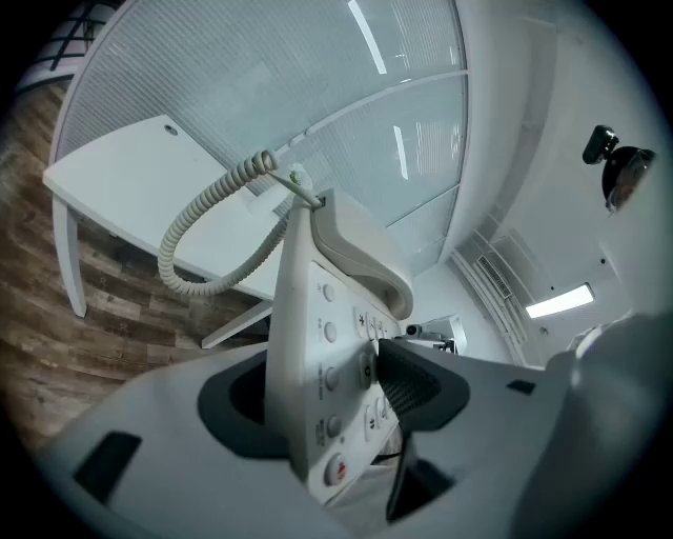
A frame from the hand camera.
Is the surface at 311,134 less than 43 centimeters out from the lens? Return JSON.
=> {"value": false}
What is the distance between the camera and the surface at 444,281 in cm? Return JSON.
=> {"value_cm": 327}
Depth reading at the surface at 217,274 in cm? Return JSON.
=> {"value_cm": 33}
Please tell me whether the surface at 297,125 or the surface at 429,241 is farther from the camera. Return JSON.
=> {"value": "surface at 429,241"}
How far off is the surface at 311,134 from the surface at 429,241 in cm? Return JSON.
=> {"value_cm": 221}
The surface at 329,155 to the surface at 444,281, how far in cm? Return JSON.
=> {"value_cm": 365}
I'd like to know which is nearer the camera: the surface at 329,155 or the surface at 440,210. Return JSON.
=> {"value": "surface at 329,155"}
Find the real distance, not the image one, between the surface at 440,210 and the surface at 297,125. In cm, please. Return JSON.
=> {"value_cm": 175}
